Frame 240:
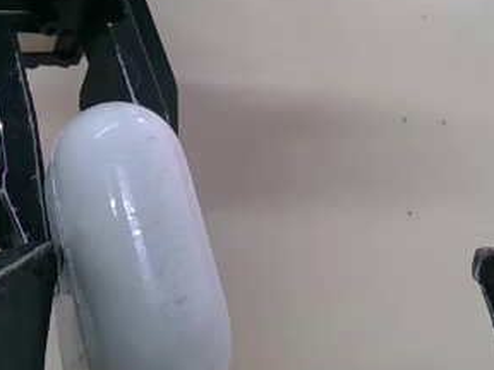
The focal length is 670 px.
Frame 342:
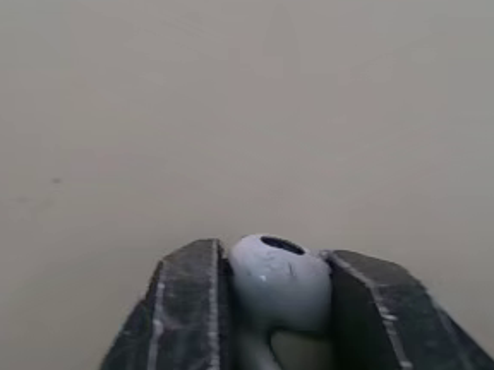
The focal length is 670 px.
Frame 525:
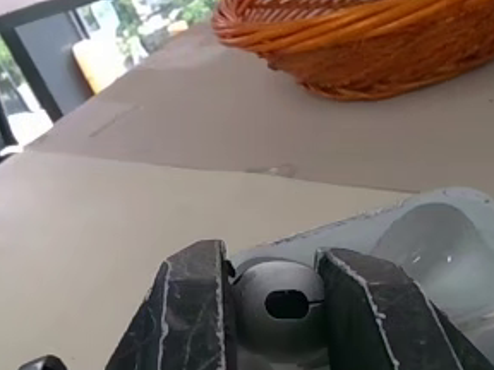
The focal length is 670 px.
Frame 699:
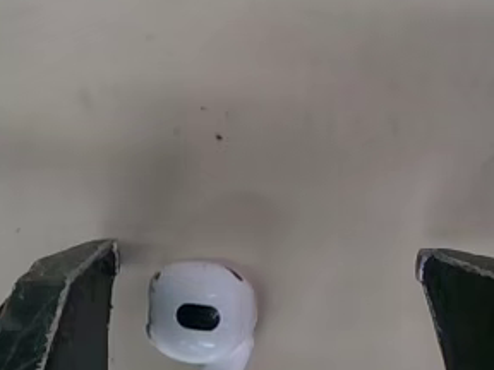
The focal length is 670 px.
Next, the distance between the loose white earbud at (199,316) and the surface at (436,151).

Approx. 4.5 centimeters.

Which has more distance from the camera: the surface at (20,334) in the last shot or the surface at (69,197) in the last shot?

The surface at (69,197) in the last shot.

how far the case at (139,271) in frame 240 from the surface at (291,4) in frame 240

Approx. 20.8 centimeters.

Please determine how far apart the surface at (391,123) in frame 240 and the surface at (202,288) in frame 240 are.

Approx. 17.9 centimeters.

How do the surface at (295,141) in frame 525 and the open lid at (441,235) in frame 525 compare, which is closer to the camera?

The open lid at (441,235) in frame 525.

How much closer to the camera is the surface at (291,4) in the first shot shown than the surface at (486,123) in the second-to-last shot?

8.0 centimeters.

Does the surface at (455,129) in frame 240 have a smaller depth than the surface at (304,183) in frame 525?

Yes.

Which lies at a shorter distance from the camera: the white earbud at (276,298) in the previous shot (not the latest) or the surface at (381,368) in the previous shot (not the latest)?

The surface at (381,368) in the previous shot (not the latest).

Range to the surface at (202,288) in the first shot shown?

Approx. 9.6 centimeters.

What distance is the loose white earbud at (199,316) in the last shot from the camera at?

Approx. 10.6 centimeters.

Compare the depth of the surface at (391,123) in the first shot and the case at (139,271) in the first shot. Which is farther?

The surface at (391,123) in the first shot.

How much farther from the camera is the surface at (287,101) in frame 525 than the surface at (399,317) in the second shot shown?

41.3 centimeters.

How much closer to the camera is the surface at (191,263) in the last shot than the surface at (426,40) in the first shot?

18.5 centimeters.

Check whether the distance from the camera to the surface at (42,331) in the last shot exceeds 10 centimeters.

No.

